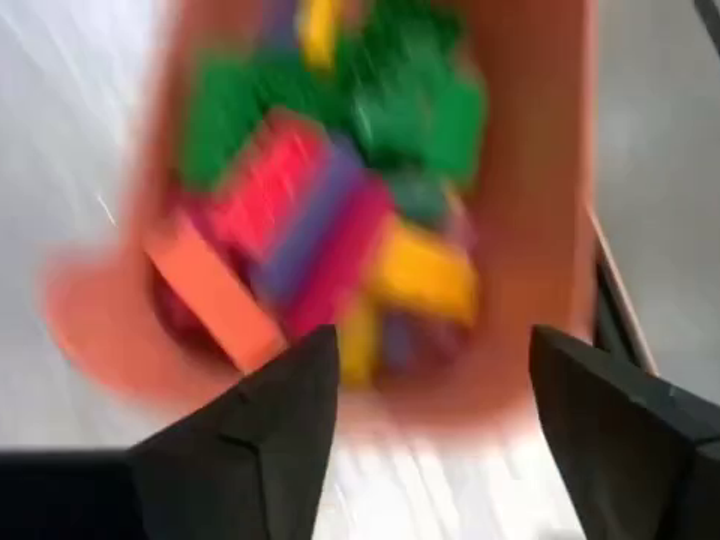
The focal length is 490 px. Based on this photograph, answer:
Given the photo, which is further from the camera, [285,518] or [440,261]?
[440,261]

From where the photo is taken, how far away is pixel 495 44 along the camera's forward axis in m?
0.272

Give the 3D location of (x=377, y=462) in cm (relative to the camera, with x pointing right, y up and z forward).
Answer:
(1.0, -10.8, 27.5)

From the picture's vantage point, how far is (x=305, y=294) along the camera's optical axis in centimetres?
22.4

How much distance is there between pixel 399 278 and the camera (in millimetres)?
230

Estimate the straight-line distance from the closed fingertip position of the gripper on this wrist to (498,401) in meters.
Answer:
0.087

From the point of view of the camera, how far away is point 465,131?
10.55 inches

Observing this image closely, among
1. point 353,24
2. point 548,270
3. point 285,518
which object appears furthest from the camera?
point 353,24

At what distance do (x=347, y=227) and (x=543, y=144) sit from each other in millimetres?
98

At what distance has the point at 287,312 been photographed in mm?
223

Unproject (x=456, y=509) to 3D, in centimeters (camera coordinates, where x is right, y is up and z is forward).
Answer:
(5.5, -13.5, 27.4)

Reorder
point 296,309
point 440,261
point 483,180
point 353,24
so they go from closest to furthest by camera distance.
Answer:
1. point 296,309
2. point 440,261
3. point 483,180
4. point 353,24

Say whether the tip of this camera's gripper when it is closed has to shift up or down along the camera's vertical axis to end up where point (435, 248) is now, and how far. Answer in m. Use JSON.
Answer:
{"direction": "up", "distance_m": 0.029}

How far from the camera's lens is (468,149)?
267 mm

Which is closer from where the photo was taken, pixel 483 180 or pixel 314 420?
pixel 314 420

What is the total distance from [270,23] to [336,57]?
4.5 cm

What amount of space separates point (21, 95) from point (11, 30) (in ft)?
0.142

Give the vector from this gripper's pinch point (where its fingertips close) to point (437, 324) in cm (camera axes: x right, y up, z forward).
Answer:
(2.5, -1.0, 14.6)

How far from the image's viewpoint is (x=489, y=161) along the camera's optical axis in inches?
10.33

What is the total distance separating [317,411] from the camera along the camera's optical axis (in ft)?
0.283

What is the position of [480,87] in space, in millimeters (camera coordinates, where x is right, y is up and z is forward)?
(70, 105, 280)

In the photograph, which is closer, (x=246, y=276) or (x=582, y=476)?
(x=582, y=476)

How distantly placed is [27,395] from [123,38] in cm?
21.9

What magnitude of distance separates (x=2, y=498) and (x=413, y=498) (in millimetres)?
267

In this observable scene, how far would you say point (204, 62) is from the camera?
10.07 inches

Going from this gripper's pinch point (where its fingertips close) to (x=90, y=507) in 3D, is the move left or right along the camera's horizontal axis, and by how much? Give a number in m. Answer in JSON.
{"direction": "left", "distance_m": 0.036}

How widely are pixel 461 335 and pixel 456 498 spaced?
0.098m
